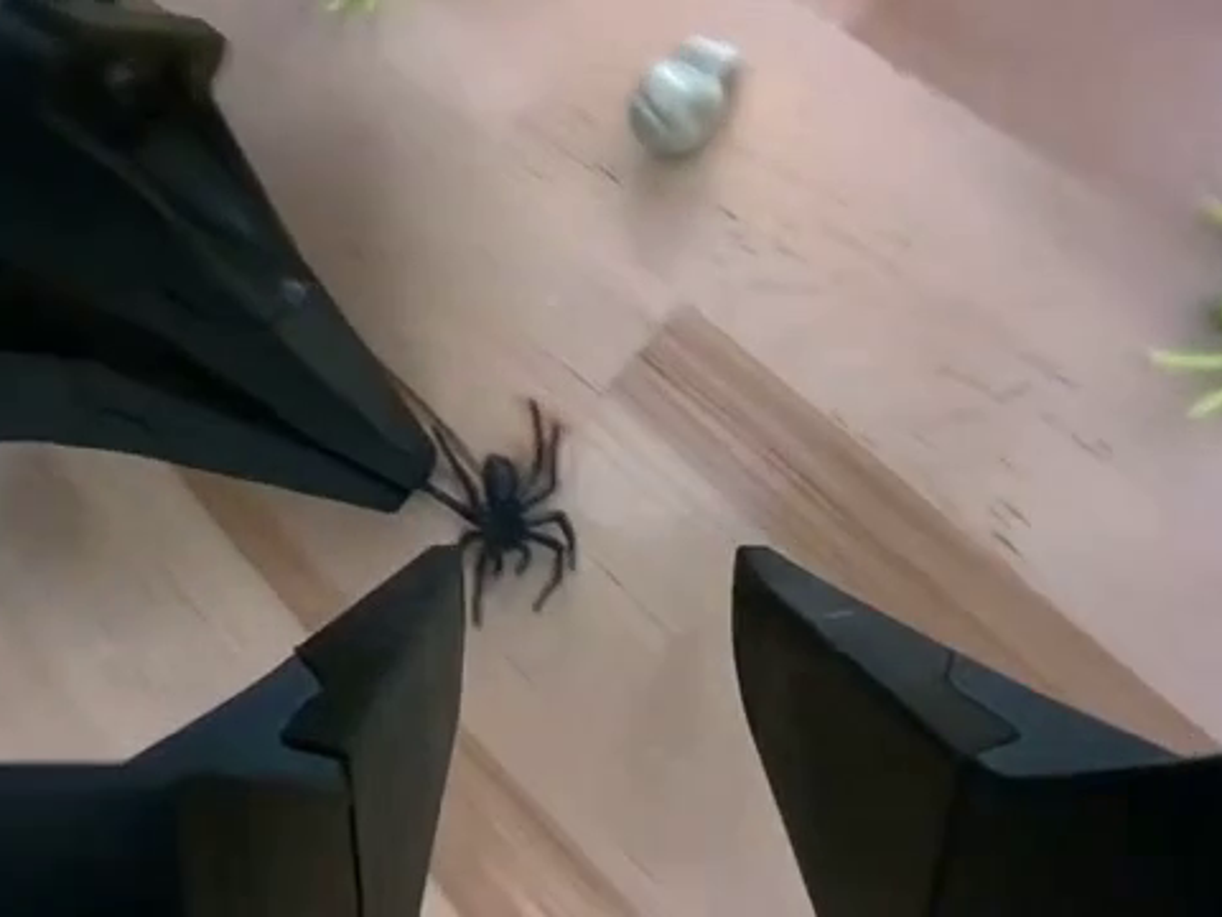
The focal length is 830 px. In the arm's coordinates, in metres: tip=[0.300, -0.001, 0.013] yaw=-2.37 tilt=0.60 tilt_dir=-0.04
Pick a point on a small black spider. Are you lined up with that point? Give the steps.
Small black spider: pixel (510, 520)
Spot straight below the gripper: (657, 580)
Gap right in the image ≈ -0.025 m
Gap up in the image ≈ 0.009 m
Image right, in the arm's axes = (cos(yaw), sin(yaw)) = (cos(-2.37), sin(-2.37)) = (-0.717, -0.697)
Image up, in the arm's axes = (-sin(yaw), cos(yaw)) = (0.697, -0.717)
Move = gap right * image right + gap up * image up = -0.025 * (-0.717, -0.697) + 0.009 * (0.697, -0.717) = (0.024, 0.011) m
New position = tip + move = (0.300, -0.001) + (0.024, 0.011) = (0.324, 0.010) m
Length of the move = sqrt(0.024^2 + 0.011^2) = 0.026 m
Lined up (within 0.02 m)? 0.026 >= 0.02, so no
